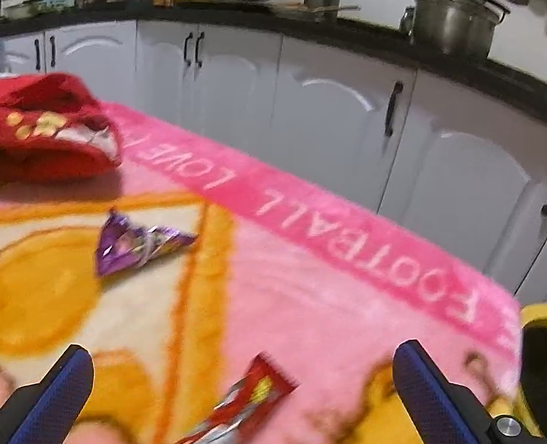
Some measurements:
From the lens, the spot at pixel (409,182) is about 31 inches away.
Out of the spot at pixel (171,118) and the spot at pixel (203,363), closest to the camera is the spot at pixel (203,363).
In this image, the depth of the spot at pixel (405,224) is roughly 33 inches.
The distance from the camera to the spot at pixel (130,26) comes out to 53 inches.
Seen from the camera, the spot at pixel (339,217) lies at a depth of 15 inches.
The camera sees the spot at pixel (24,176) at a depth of 13 inches.
